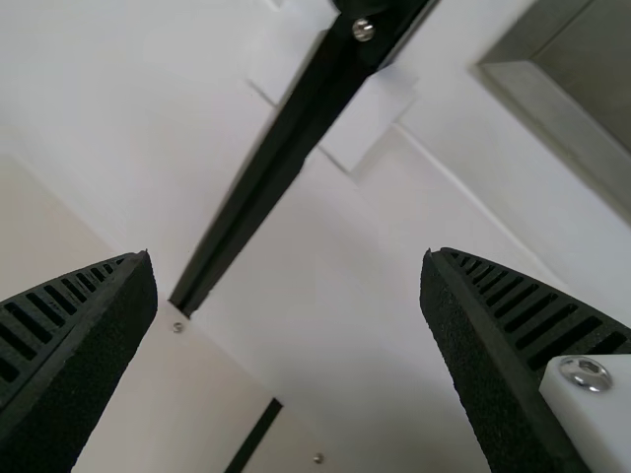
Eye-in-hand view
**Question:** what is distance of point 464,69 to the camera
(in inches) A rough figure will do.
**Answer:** 14 inches

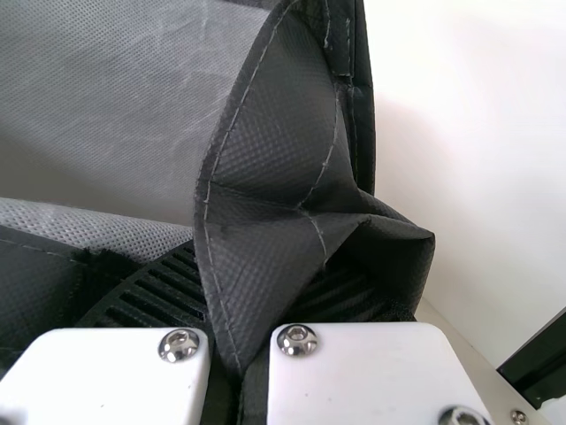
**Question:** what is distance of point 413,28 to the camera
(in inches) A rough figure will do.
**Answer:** 11 inches

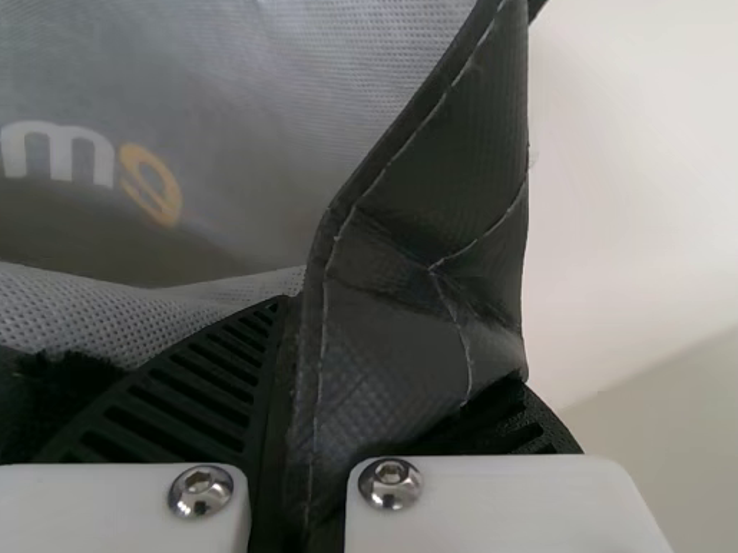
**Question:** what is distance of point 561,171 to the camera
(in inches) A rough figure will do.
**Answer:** 12 inches

